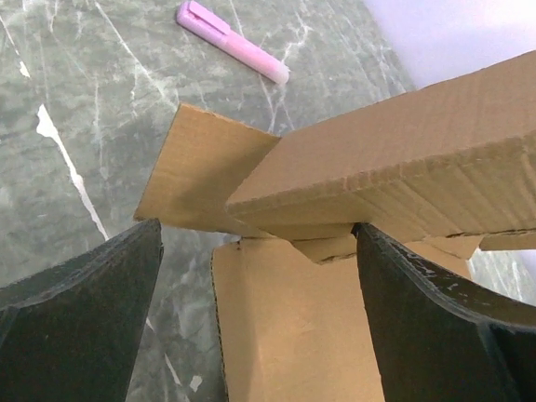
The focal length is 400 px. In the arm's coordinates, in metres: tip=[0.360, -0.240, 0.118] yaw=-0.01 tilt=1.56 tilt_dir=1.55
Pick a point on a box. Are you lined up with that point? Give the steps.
Box: pixel (509, 159)
Spot straight below the gripper: (258, 228)
Gap right in the picture ≈ 0.015 m
Gap up in the picture ≈ -0.014 m, ignoring height (the point only appears above the landing spot because of the viewpoint)
Picture right, in the arm's axes = (cos(yaw), sin(yaw)) = (cos(-0.01), sin(-0.01)) = (1.000, -0.010)
Picture up, in the arm's axes = (-sin(yaw), cos(yaw)) = (0.010, 1.000)
Move = gap right × picture right + gap up × picture up = 0.015 × (1.000, -0.010) + (-0.014) × (0.010, 1.000) = (0.015, -0.014) m
New position = tip + move = (0.360, -0.240) + (0.015, -0.014) = (0.375, -0.254) m
Length of the move = √(0.015² + (-0.014)²) = 0.021 m
Lined up (within 0.02 m)? 0.021 ≥ 0.02, so no
